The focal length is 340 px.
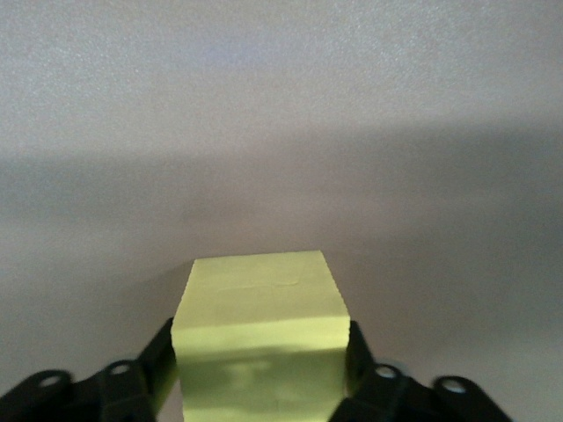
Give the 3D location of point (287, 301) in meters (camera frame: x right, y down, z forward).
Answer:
(0.001, 0.032, 0.126)

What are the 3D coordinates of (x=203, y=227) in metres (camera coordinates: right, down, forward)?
(-0.039, 0.006, 0.164)

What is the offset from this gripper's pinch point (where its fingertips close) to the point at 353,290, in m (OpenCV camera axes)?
(0.047, -0.022, 0.016)

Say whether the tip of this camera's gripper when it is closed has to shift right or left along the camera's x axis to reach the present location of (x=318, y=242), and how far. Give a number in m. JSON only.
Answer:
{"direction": "right", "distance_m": 0.027}

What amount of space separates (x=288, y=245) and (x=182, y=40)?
10.2 centimetres

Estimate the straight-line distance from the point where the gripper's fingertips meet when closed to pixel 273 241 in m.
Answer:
0.050

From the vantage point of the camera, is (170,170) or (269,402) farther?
(170,170)

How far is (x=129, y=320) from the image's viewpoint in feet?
0.578

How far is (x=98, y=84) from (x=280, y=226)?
10.0 cm

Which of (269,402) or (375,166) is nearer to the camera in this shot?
(269,402)

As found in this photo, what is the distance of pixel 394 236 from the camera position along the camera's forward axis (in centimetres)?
17.3

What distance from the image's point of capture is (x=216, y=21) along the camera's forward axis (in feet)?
0.455

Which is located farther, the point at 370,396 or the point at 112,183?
the point at 112,183

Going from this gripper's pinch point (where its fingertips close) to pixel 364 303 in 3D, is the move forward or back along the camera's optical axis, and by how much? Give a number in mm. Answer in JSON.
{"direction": "forward", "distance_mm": 19}

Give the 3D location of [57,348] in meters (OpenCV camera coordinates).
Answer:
(-0.119, 0.071, 0.178)

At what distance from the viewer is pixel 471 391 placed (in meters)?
0.098

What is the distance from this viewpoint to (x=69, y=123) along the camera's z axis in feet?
0.478

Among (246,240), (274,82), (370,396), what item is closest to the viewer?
(370,396)

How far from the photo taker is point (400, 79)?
151mm

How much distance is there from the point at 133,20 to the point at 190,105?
3.9 cm

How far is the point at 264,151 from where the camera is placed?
0.156 m

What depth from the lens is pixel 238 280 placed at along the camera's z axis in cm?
14.3

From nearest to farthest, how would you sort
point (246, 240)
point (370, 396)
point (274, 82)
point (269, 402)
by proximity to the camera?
point (370, 396), point (269, 402), point (274, 82), point (246, 240)

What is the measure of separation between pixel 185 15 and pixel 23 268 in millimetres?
140

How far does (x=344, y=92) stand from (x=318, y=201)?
51 mm

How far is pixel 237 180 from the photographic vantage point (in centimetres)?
15.9

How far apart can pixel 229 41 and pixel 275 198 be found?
0.070 metres
